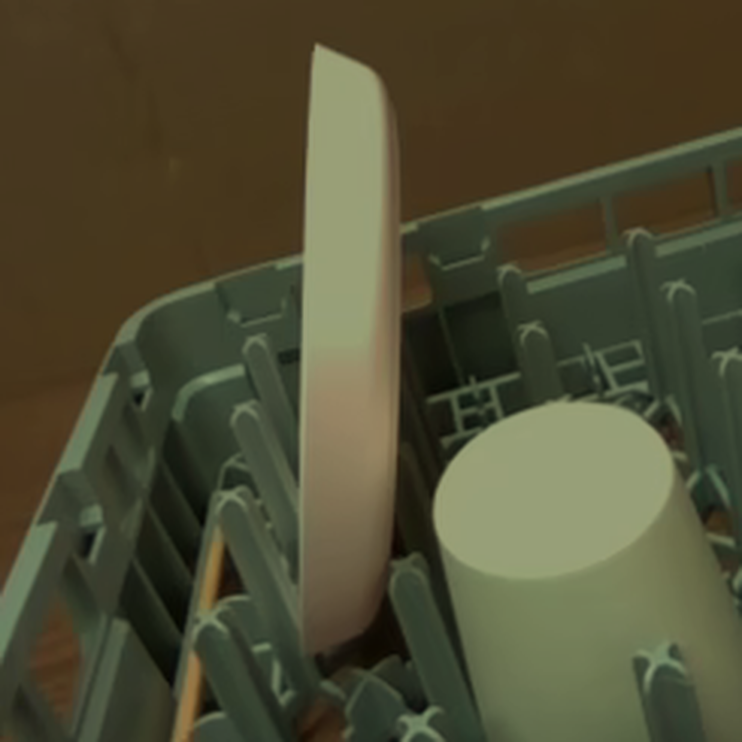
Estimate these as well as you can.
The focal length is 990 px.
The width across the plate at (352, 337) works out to 1 inch.
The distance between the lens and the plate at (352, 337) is 9 inches.
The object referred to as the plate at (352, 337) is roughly 6 inches long.
